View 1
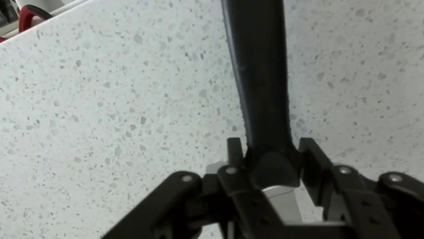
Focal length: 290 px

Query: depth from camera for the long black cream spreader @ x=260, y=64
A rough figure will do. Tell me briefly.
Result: About 14 cm.
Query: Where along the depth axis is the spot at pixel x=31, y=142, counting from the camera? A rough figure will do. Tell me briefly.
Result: 20 cm from the camera.
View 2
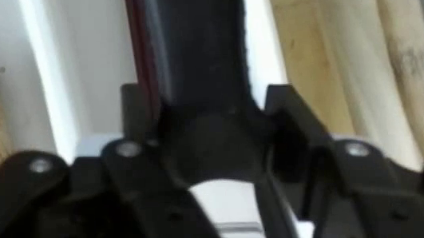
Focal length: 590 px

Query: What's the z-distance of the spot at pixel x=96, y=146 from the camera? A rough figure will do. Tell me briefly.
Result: About 13 cm from the camera.
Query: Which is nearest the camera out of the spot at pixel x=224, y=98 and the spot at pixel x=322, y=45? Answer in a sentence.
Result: The spot at pixel x=224, y=98 is in front.
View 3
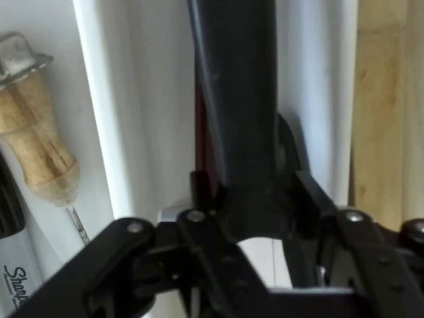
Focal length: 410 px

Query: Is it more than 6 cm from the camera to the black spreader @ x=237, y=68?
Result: yes
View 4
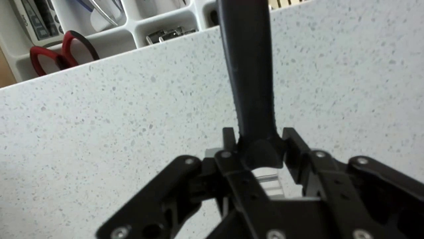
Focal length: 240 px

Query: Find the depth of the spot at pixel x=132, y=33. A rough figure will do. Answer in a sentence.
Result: I'd estimate 34 cm.
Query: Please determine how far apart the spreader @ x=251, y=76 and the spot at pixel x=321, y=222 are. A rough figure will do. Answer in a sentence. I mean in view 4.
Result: My estimate is 8 cm.
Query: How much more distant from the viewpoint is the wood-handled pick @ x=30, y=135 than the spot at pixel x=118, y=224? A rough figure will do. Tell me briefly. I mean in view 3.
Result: Looks like 5 cm.
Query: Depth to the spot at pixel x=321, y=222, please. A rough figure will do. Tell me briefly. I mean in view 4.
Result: Approximately 8 cm.
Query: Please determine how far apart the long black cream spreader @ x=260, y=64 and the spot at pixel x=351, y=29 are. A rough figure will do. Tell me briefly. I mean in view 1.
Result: Close to 7 cm.
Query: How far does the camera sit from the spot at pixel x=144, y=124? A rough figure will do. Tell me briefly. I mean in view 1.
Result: About 19 cm.
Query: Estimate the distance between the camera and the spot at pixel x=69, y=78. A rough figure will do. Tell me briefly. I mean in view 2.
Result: 25 cm.
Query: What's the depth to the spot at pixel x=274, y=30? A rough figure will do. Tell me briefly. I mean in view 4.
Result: 23 cm or so.
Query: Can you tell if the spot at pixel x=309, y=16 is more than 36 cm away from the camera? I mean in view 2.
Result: no
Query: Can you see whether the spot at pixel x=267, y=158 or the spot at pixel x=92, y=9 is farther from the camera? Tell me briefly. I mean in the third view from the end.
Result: Probably the spot at pixel x=92, y=9.
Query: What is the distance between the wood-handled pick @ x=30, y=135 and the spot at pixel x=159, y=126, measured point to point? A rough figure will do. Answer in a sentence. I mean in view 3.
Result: It comes to 6 cm.
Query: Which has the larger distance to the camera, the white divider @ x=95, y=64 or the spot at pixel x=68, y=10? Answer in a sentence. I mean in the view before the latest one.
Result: The farther one is the spot at pixel x=68, y=10.
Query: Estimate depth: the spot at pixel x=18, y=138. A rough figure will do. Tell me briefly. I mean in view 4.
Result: 26 cm from the camera.
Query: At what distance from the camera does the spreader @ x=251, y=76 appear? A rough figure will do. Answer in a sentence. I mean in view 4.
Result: The depth is 13 cm.
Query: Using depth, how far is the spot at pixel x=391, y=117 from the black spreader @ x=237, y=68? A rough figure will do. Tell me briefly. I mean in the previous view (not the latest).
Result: Looks like 9 cm.
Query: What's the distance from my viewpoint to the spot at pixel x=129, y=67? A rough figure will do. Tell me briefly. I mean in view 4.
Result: 24 cm from the camera.
